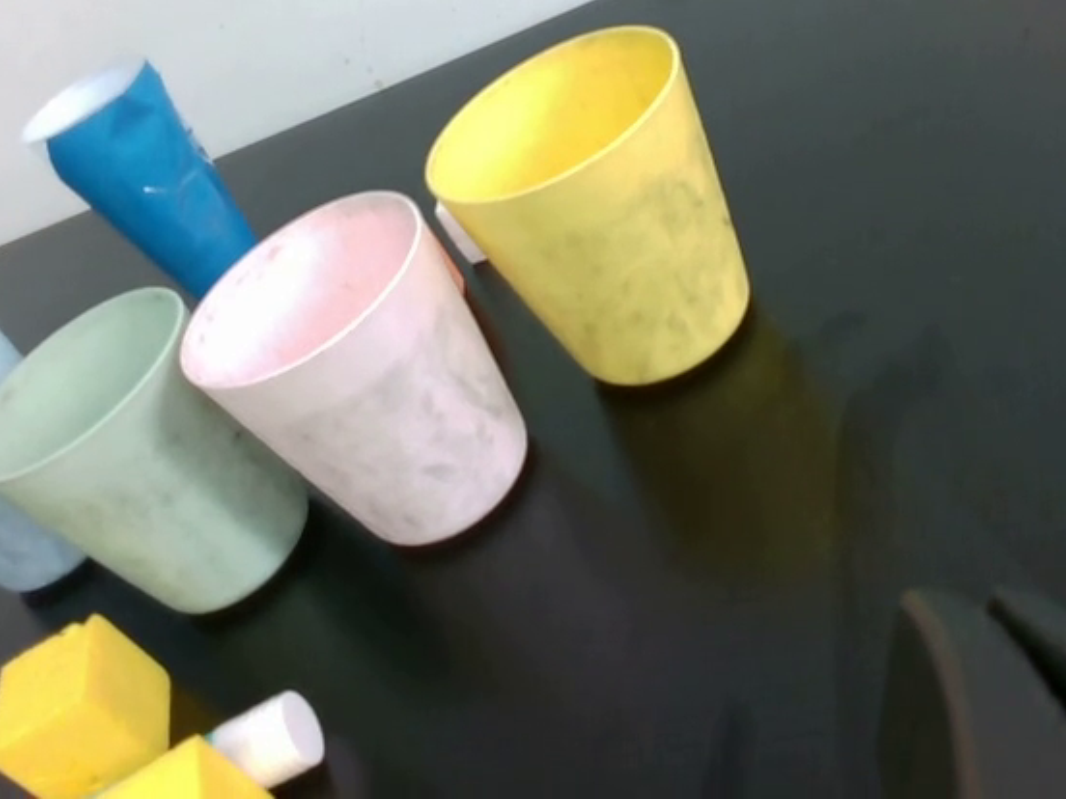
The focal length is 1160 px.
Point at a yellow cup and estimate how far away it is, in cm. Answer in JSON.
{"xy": [601, 211], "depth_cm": 28.6}
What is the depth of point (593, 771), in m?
0.258
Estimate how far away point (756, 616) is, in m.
0.266
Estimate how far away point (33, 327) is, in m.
0.591
